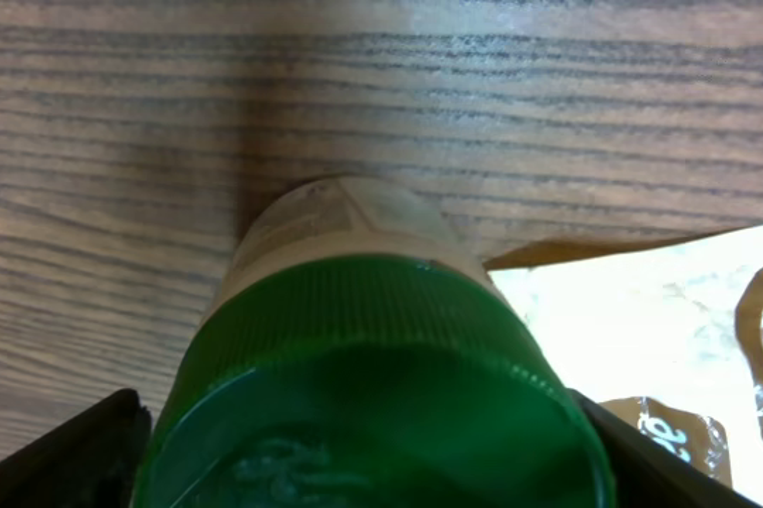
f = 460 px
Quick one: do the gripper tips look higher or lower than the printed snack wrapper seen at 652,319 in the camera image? Lower
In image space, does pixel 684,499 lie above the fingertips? No
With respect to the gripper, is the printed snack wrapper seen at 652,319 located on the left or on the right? Right
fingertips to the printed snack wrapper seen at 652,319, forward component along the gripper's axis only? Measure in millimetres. ~39 millimetres
